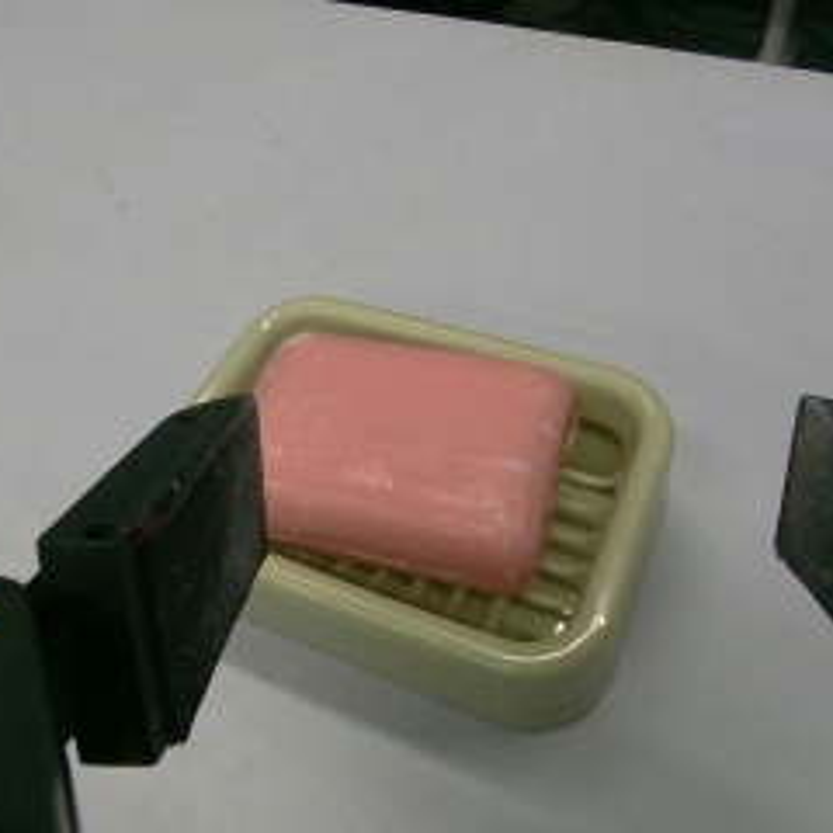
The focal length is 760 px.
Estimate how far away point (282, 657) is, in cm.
18.9
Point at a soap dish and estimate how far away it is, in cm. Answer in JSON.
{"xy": [505, 654], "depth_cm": 15.2}
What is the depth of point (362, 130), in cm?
32.8
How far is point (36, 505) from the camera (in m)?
0.226
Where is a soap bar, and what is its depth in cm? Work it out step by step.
Position in the image: (414, 432)
Endpoints: (378, 564), (426, 347)
Apparent size = √((426 - 378)² + (564 - 347)²) = 222 px
Real size ≈ 5.3 cm
Depth = focal length · real size / apparent size = 760 · 5.3 / 222 = 18.1 cm
